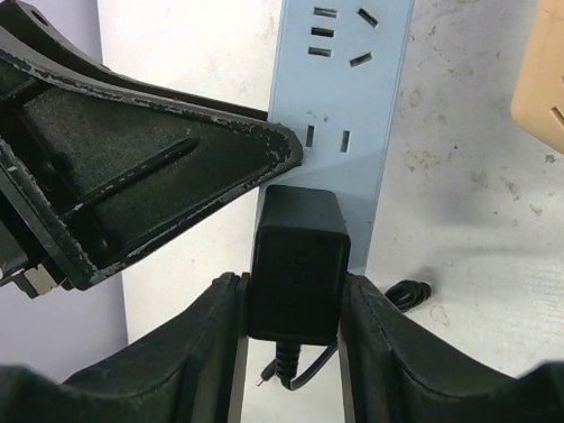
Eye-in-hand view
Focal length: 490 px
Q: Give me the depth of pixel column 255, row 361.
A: 39.4 cm, roughly.
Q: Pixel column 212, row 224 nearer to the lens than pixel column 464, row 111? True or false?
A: False
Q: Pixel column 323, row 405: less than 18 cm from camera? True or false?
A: False
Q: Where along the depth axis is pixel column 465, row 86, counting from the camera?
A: 22.6 cm, roughly.
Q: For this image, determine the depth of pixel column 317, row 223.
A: I'd estimate 14.2 cm.
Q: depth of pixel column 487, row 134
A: 21.9 cm from the camera.
